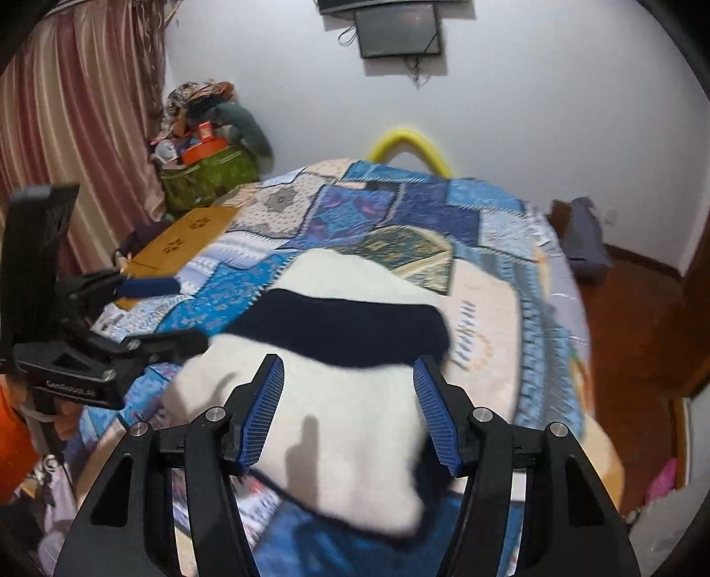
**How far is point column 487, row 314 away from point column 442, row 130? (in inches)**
48.5in

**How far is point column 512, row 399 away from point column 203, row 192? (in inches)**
67.5in

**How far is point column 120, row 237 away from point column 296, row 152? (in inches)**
48.8in

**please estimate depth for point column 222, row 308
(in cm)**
38.9cm

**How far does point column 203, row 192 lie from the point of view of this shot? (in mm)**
1397mm

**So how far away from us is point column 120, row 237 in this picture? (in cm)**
124.0cm

